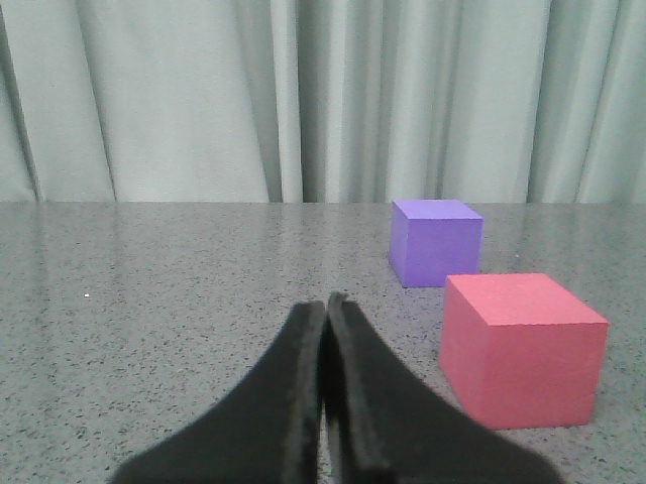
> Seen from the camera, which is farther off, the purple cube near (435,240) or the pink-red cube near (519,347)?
The purple cube.
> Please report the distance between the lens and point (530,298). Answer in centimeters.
25.8 cm.
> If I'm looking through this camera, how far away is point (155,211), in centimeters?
61.2 cm.
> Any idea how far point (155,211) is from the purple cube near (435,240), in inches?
14.4 in.
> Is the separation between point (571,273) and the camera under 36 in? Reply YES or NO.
YES.
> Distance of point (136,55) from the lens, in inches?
23.6 in.
